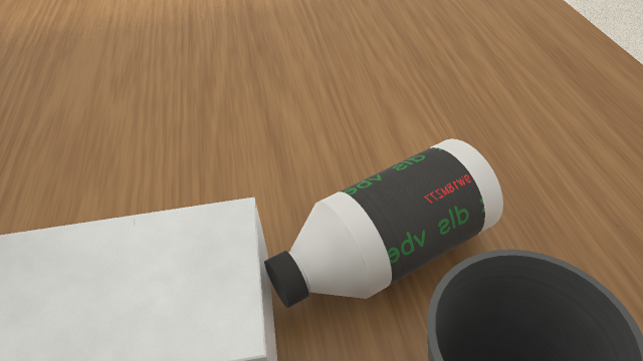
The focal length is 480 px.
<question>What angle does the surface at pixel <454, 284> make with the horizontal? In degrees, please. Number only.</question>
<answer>82</answer>
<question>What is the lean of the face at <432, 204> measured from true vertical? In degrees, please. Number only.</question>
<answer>56</answer>
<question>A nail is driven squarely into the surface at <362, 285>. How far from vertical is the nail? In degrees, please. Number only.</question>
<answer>84</answer>
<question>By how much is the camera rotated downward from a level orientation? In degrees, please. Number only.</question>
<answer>46</answer>
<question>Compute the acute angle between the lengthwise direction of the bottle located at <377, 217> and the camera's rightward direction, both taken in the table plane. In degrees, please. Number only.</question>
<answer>31</answer>
